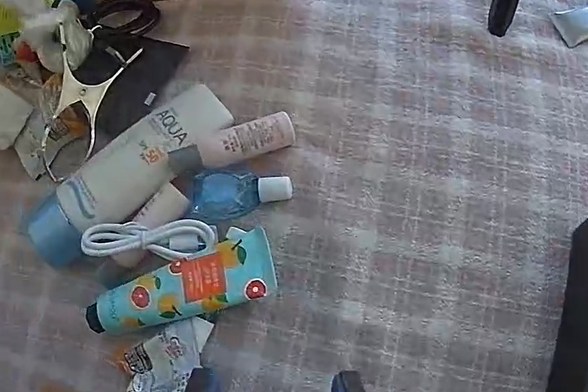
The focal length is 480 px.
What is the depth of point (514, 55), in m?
0.264
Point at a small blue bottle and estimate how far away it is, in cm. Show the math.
Location: (227, 193)
Endpoints: (190, 195), (292, 195)
Apparent span = 292 - 190 = 102 px
Real span ~ 5.7 cm
Distance = focal length * real span / apparent span = 480 * 5.7 / 102 = 26.8 cm
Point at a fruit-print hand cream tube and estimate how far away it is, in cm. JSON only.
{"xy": [231, 275], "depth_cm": 24.3}
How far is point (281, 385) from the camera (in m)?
0.247
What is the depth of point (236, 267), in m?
0.244
